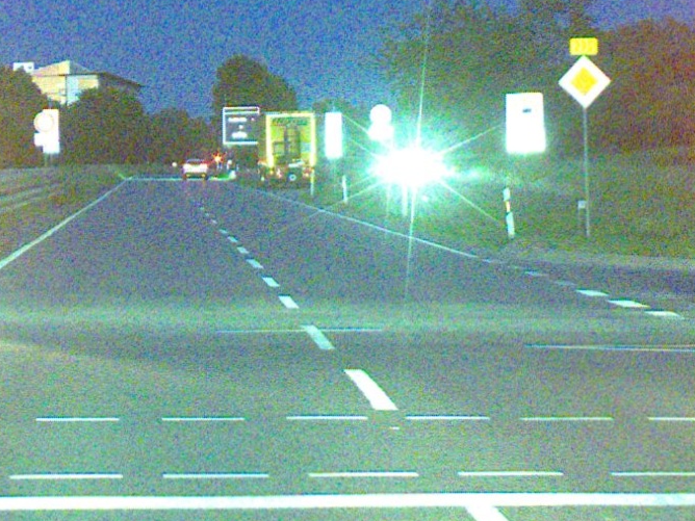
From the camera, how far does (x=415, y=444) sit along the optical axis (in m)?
18.4

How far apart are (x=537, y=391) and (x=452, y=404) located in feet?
4.86

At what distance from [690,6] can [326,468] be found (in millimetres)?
39908

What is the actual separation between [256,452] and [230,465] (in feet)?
1.89

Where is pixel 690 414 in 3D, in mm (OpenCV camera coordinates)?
(1990, 891, 20856)

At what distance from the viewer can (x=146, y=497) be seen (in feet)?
50.9

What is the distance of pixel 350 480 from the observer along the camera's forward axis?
54.1 ft

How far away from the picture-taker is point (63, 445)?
718 inches

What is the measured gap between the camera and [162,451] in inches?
708

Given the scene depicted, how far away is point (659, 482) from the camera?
1653 cm

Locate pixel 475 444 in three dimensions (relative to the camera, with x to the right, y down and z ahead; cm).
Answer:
(67, 95, 1855)

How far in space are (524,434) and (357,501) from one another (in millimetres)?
4087

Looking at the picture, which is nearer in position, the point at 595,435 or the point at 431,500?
the point at 431,500

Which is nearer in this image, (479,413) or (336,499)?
(336,499)

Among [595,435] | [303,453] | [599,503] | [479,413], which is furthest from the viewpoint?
[479,413]

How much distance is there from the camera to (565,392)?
22.8m

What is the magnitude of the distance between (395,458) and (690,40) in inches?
1549

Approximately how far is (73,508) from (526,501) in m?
1.97

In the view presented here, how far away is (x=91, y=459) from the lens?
57.6ft

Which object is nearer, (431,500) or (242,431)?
(431,500)

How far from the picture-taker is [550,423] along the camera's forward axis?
794 inches

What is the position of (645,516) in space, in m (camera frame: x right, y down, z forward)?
(1.24, 1.06, 14.93)

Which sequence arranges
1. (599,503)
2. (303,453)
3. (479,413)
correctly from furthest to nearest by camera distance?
(479,413)
(303,453)
(599,503)
